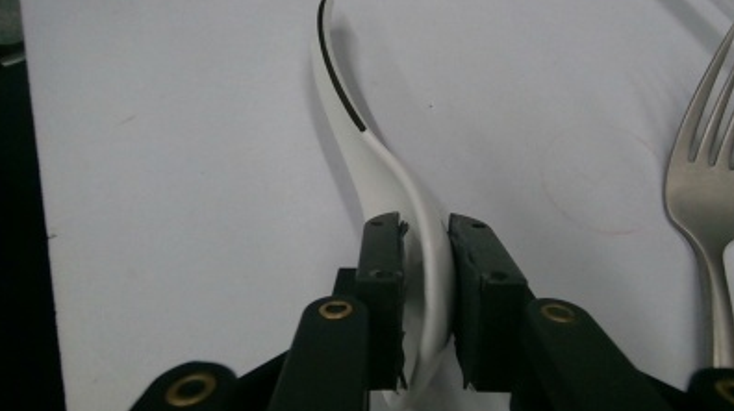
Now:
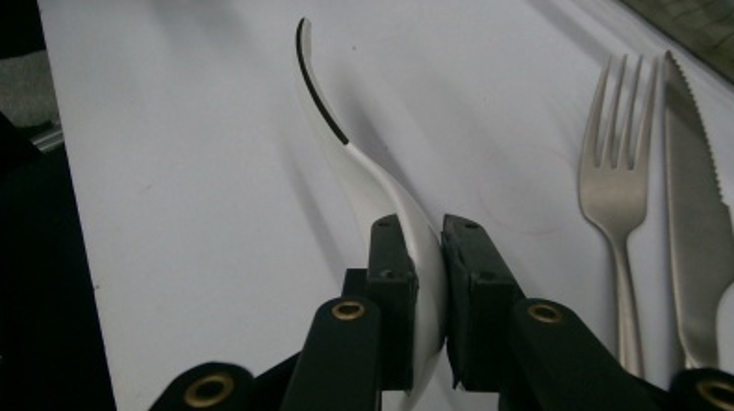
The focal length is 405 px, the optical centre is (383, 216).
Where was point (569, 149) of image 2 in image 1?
[655, 135]
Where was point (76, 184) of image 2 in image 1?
[37, 104]
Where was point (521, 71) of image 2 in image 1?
[601, 35]
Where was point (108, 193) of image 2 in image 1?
[77, 120]
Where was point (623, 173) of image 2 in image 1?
[723, 173]
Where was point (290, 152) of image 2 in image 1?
[311, 97]
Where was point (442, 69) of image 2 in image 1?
[504, 20]
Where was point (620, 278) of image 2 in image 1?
[711, 300]
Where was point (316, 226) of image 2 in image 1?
[337, 192]
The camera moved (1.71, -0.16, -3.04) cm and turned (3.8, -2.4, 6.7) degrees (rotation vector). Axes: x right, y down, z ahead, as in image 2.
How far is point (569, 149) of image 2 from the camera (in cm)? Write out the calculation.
Same point in image 1: (655, 135)
Lens distortion: small
With the camera's turn undone = (655, 135) rotated by (-3.8, 2.4, -6.7) degrees = (666, 128)
Parallax in x = 666 - 569 = 97 px
Pixels from centre = 666 - 383 = 283 px
Depth = (focal length * move right - pixels from centre * move ahead) / parallax = (405 * 1.71 - 283 * (-3.04)) / 97 = (692.55 - (-860.32)) / 97 = 1552.87 / 97 = 16.0 cm
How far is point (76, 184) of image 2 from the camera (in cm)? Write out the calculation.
Same point in image 1: (37, 104)
Lens distortion: small
With the camera's turn undone = (37, 104) rotated by (-3.8, 2.4, -6.7) degrees = (61, 174)
Parallax in x = 61 - 76 = -15 px
Pixels from centre = 61 - 383 = -322 px
Depth = (focal length * move right - pixels from centre * move ahead) / parallax = (405 * 1.71 - (-322) * (-3.04)) / (-15) = (692.55 - 978.88) / (-15) = -286.33 / (-15) = 19.1 cm
